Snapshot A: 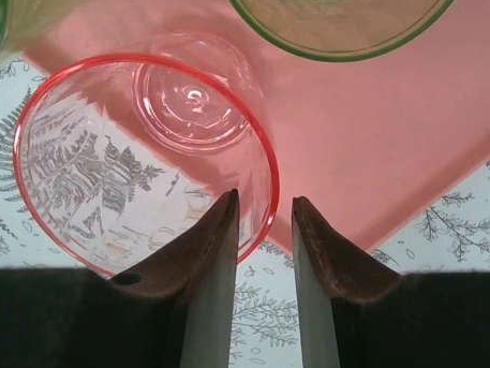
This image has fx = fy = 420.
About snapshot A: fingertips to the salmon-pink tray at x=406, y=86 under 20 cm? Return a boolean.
True
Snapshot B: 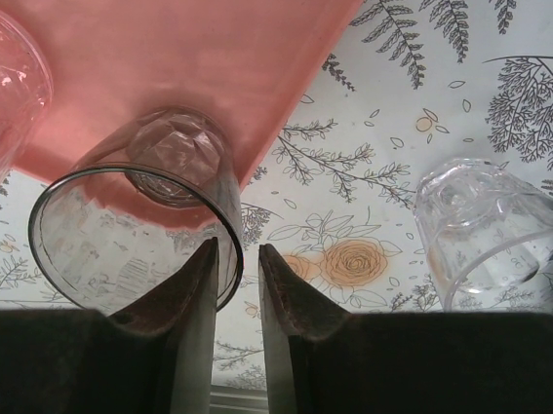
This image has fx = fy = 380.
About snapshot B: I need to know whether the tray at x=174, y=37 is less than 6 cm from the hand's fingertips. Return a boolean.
False
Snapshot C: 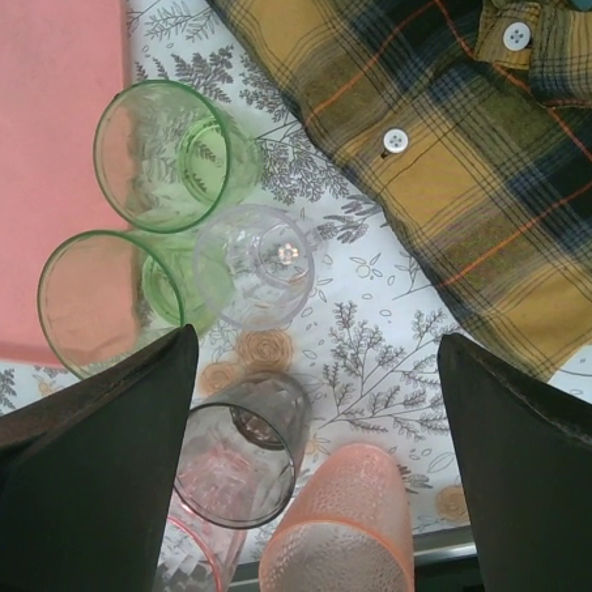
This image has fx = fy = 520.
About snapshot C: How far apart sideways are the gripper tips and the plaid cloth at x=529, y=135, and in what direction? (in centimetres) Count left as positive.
-10.2
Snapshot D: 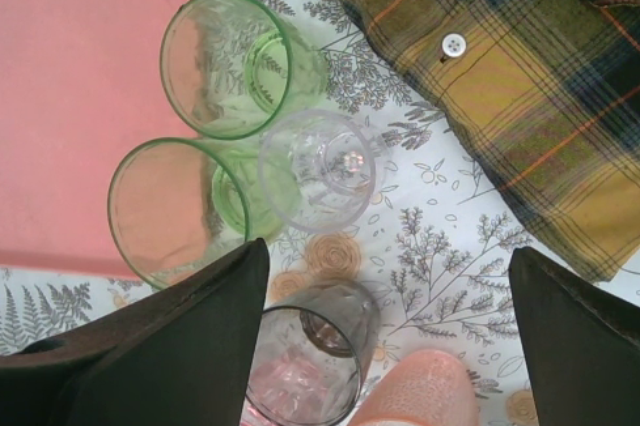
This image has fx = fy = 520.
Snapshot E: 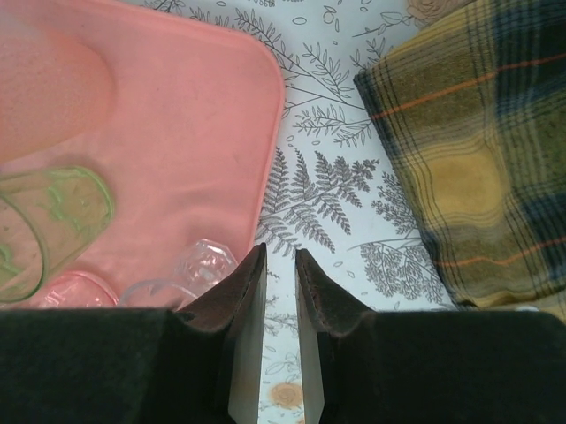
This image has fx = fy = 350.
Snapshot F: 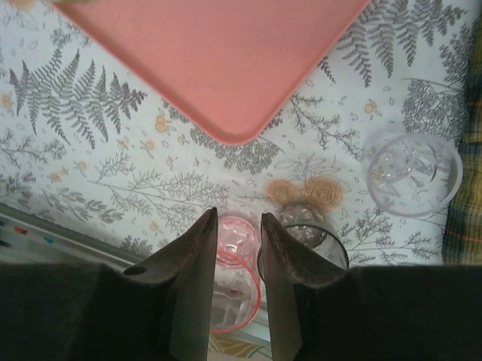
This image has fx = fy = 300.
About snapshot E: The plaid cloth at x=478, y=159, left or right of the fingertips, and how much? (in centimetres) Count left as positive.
-10.0
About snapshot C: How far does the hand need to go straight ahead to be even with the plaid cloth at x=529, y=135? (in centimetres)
13.2
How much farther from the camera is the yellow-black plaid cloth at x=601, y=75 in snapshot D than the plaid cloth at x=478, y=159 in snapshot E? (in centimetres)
8.1
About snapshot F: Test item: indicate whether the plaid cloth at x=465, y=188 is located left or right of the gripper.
right
